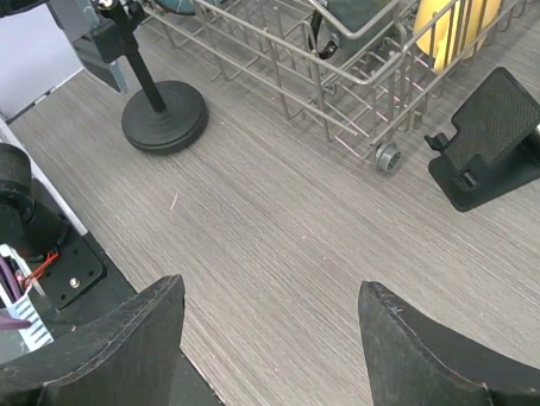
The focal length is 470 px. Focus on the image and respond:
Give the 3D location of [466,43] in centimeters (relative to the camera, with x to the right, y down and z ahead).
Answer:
(20.7, -16.7, 49.4)

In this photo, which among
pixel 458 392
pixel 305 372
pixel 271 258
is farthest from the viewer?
pixel 271 258

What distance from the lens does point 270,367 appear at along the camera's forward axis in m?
0.440

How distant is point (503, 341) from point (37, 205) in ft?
1.619

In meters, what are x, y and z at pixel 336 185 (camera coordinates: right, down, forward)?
(0.075, -0.020, 0.528)

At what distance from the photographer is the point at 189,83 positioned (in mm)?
663

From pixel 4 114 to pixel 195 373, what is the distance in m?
0.564

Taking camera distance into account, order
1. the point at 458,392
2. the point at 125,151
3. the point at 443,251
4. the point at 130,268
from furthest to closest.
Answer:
1. the point at 125,151
2. the point at 130,268
3. the point at 443,251
4. the point at 458,392

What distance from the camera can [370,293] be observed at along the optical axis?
0.423 ft

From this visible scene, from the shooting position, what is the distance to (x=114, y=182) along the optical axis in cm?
60.2

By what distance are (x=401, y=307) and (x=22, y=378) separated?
0.268 ft

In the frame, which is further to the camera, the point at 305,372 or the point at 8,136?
the point at 8,136

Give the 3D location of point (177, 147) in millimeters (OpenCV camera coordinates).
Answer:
(-117, -70, 600)

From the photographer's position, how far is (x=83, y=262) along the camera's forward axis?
1.771ft

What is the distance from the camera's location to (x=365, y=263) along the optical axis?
472 millimetres

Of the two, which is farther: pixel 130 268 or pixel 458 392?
pixel 130 268

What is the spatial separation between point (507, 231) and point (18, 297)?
21.54 inches

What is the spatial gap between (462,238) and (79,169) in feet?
1.586

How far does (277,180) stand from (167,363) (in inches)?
16.93

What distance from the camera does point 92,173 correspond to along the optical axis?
0.619 metres

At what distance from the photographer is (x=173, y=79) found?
676mm

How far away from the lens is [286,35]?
66.0 cm

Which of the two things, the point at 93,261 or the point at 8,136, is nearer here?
the point at 93,261
